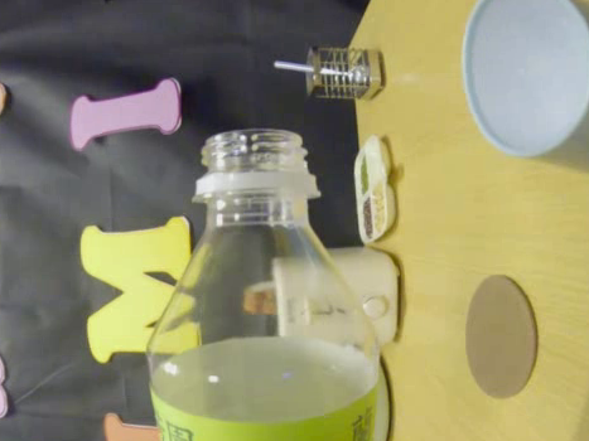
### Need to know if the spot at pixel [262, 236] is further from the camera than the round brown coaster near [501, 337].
no

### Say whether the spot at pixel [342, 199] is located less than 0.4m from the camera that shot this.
no

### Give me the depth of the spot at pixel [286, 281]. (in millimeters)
That's 90mm.

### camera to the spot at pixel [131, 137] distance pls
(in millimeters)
About 886mm from the camera.

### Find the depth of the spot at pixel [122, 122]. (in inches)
Roughly 35.0in from the viewpoint.

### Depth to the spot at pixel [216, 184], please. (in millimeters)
The spot at pixel [216, 184] sits about 99mm away.

